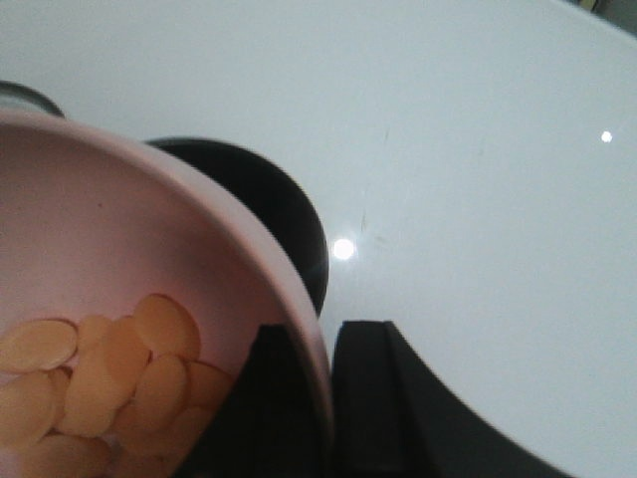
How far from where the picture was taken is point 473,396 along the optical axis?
336 mm

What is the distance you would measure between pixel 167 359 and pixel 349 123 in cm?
34.5

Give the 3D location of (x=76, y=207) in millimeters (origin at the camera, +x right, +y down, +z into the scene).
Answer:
(-65, -5, 134)

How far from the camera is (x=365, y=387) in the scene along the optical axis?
0.089 meters

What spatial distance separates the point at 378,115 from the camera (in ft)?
1.529

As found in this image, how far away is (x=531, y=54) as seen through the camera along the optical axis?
532mm

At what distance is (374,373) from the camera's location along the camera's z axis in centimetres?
9.3

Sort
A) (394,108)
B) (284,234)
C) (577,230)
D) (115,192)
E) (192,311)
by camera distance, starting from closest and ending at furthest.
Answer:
1. (115,192)
2. (192,311)
3. (284,234)
4. (577,230)
5. (394,108)

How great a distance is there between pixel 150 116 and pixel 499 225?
31.8cm

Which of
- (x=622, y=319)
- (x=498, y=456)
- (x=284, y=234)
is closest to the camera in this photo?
(x=498, y=456)

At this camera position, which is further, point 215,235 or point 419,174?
point 419,174

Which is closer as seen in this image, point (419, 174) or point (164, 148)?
point (164, 148)

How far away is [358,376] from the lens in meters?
0.092

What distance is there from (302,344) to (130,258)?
2.83 inches

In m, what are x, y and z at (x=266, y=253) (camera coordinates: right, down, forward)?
(-0.011, 0.006, 0.105)

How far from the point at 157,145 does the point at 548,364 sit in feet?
1.017

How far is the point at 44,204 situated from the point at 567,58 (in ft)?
1.825

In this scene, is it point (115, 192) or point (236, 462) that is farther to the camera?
point (115, 192)

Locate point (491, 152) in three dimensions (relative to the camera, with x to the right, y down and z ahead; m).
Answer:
(0.162, -0.069, 0.454)

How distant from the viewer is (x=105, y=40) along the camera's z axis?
0.484m

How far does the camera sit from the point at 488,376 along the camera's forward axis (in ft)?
1.131

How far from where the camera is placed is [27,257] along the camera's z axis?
14.4 centimetres

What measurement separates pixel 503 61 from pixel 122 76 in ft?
1.262
